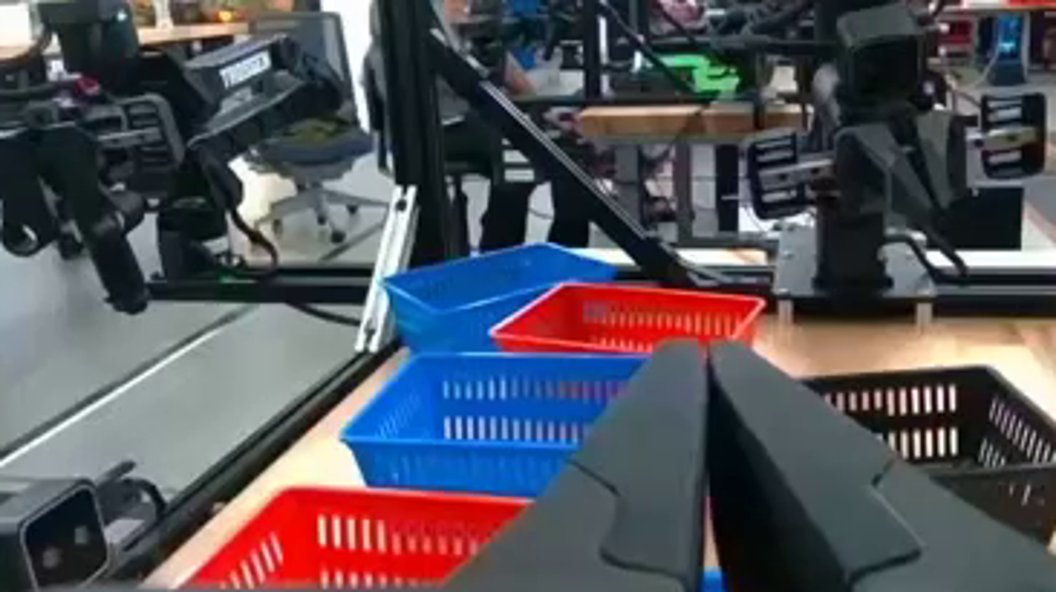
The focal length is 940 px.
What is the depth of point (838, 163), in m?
0.646
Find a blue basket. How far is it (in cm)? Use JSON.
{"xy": [451, 298], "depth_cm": 72.8}
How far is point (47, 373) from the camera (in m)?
2.452
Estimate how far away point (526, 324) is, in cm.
63.3
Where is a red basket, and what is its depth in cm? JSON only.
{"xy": [587, 319], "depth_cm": 66.9}
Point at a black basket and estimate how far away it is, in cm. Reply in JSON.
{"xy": [965, 428], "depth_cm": 50.1}
